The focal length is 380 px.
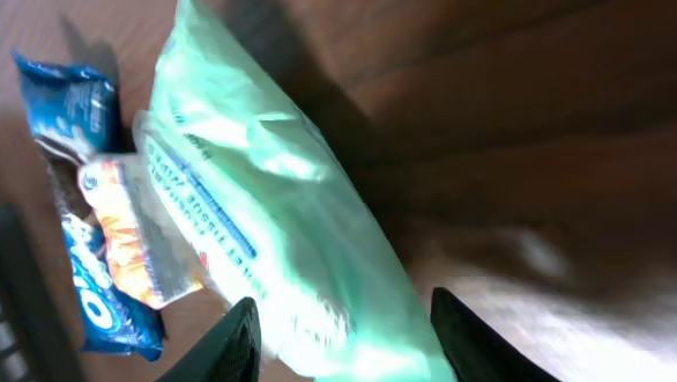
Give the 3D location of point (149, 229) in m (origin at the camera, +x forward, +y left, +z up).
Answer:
(0.169, 0.086, -0.018)

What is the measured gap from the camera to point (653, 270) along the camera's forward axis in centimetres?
7.9

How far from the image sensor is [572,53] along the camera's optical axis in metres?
0.076

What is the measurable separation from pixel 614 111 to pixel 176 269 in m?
0.176

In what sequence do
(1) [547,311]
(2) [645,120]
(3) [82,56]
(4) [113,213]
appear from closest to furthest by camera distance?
1. (2) [645,120]
2. (1) [547,311]
3. (4) [113,213]
4. (3) [82,56]

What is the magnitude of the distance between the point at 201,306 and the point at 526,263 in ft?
0.569

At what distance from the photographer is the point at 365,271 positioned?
0.098 metres

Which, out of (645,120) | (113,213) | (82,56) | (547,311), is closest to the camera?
(645,120)

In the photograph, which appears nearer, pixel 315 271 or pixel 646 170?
pixel 646 170

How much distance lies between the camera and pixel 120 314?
0.223 metres

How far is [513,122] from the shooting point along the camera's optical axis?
86 millimetres

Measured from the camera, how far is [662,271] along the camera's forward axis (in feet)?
0.256

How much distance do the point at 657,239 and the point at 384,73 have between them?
0.072 meters

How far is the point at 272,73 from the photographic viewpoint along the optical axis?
126 millimetres

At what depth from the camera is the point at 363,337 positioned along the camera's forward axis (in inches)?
3.73

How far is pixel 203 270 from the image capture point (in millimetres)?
188

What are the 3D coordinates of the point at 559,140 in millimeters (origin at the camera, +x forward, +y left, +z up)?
(82, -48, 11)

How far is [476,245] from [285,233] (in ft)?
0.167

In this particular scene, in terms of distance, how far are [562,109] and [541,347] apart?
0.062 meters

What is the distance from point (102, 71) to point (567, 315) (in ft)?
0.763

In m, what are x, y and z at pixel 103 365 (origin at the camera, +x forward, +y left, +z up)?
(0.386, 0.245, -0.181)

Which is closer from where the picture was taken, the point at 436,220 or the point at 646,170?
the point at 646,170
